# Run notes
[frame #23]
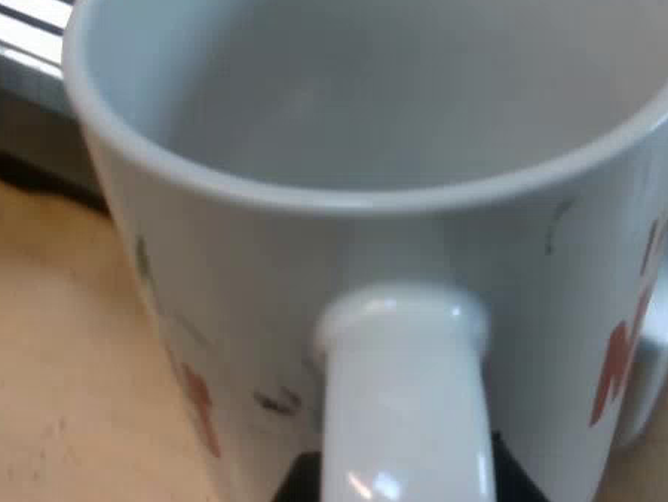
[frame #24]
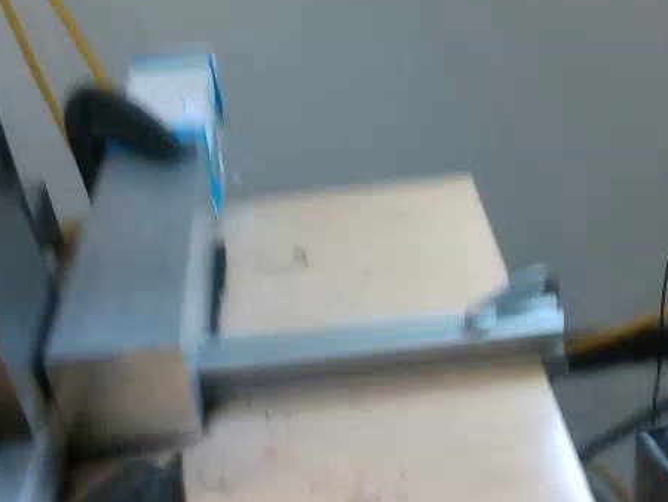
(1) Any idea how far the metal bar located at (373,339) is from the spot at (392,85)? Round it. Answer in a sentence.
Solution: The spot at (392,85) lies at a distance from the metal bar located at (373,339) of about 77 cm.
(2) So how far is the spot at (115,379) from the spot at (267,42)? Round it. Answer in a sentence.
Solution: The spot at (115,379) and the spot at (267,42) are 82 cm apart.
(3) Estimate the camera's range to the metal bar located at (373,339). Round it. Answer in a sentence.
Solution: The depth of the metal bar located at (373,339) is 60 cm.
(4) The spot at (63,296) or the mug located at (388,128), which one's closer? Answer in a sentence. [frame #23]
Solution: Of the mug located at (388,128) and the spot at (63,296), the lower depth value goes to the mug located at (388,128).
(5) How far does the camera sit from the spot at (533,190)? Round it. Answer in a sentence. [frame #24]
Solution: Measured from the camera, the spot at (533,190) is 141 cm away.
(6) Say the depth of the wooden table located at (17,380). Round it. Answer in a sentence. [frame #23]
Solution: The wooden table located at (17,380) is at a depth of 31 cm.
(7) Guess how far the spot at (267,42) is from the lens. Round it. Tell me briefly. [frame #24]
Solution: The scene depth at the spot at (267,42) is 127 cm.
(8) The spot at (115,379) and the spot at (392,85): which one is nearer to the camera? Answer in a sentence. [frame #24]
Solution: Checking the spot at (115,379) against the spot at (392,85), the one with less depth is the spot at (115,379).
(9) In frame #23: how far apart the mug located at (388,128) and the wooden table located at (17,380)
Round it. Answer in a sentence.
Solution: The 3D distance between the mug located at (388,128) and the wooden table located at (17,380) comes to 19 cm.
